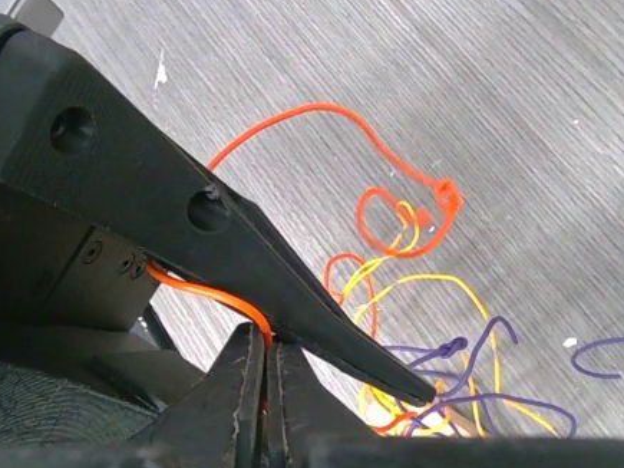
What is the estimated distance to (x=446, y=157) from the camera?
30.4 centimetres

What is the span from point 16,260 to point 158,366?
4.3cm

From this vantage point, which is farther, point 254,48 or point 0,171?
point 254,48

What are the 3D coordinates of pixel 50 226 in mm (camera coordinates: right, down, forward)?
(-49, -1, 114)

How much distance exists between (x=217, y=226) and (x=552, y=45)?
8.56 inches

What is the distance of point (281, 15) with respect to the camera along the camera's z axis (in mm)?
347

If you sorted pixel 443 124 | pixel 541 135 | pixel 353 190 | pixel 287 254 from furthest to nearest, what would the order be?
pixel 353 190 → pixel 443 124 → pixel 541 135 → pixel 287 254

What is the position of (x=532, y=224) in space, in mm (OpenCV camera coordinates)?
(99, -4, 286)

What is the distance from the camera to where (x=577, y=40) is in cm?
27.7

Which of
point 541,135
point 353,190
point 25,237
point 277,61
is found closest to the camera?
point 25,237

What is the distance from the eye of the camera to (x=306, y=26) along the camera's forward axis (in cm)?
33.9

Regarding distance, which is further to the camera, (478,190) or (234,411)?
(478,190)

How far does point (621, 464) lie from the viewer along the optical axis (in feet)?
0.112

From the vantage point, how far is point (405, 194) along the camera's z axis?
314 mm

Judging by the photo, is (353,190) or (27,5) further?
(353,190)

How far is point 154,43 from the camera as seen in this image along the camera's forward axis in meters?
0.391

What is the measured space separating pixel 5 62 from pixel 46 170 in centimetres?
1.8

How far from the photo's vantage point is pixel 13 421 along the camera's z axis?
0.108 m

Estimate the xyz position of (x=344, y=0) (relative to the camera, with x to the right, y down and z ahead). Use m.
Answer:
(0.016, -0.120, 0.329)

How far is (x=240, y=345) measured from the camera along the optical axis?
12.5 cm

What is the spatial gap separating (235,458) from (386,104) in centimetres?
26.6

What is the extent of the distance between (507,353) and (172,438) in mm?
240

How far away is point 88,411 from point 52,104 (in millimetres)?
60
